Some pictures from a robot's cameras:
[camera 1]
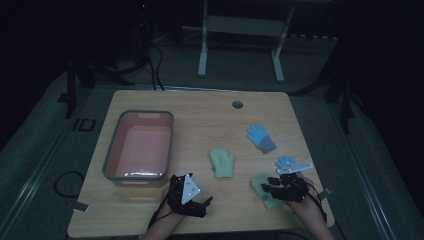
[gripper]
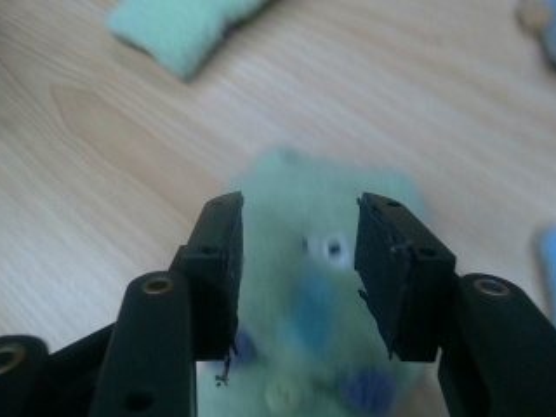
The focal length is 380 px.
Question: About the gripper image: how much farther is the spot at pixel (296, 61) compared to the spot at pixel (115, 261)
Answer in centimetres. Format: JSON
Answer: {"value_cm": 3.1}

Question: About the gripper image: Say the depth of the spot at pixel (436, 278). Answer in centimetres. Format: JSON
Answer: {"value_cm": 7.3}

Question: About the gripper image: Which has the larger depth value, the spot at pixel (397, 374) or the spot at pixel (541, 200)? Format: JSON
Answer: {"value": "spot at pixel (541, 200)"}

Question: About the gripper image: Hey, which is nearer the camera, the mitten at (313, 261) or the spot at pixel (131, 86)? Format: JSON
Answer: {"value": "mitten at (313, 261)"}

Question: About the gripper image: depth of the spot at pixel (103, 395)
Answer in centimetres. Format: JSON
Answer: {"value_cm": 4.7}

